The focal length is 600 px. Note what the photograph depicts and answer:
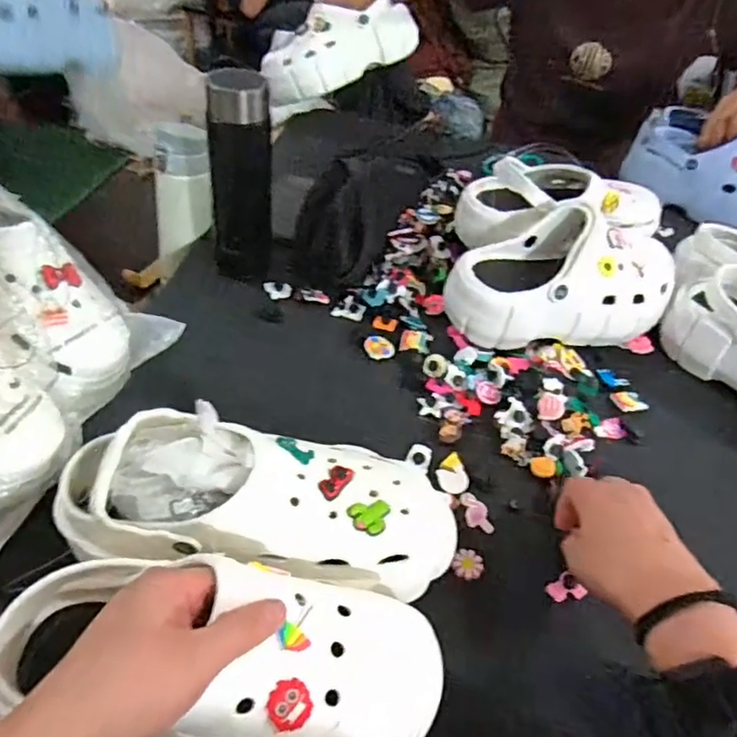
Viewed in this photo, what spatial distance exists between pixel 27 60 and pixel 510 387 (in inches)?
26.97

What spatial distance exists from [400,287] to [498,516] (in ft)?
0.96

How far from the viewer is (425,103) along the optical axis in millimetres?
2202

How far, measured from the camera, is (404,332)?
63.5 cm

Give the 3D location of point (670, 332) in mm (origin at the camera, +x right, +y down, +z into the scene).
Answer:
(319, -38, 647)

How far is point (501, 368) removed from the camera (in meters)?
0.60

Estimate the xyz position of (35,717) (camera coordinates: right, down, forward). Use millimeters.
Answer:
(-135, 142, 240)

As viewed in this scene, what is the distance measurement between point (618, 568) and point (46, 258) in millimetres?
469

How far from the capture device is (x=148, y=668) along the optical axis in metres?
0.26

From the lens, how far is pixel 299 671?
1.028 feet

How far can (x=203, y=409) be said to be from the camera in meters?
0.40

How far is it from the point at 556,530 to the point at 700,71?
0.94 meters

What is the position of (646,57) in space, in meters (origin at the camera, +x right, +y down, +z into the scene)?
(0.491, -0.549, 1.085)

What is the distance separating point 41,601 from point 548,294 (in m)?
0.48

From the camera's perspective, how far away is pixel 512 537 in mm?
485

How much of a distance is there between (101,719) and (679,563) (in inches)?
12.27

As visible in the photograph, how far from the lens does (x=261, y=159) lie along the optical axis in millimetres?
610

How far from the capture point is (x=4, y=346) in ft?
1.38

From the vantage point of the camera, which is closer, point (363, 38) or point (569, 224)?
point (569, 224)

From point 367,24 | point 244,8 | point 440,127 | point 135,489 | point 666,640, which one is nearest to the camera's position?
point 666,640

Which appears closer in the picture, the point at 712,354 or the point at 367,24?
the point at 712,354

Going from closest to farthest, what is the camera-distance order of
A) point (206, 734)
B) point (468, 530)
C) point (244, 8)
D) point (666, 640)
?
point (206, 734) < point (666, 640) < point (468, 530) < point (244, 8)

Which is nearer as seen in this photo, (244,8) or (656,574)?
(656,574)
